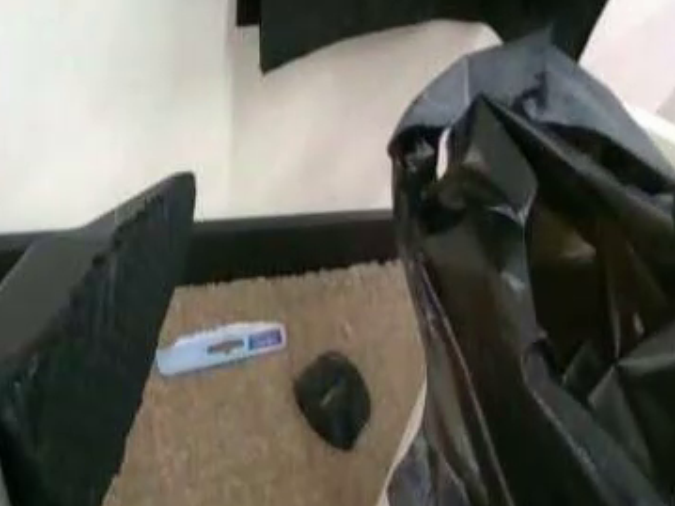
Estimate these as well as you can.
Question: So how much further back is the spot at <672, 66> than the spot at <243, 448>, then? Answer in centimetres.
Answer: 15.7

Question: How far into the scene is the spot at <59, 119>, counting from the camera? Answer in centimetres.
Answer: 41.0

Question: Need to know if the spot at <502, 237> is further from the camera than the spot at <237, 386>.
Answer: No

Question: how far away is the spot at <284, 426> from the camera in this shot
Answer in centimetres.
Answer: 49.1

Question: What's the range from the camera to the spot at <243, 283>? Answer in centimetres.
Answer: 55.2

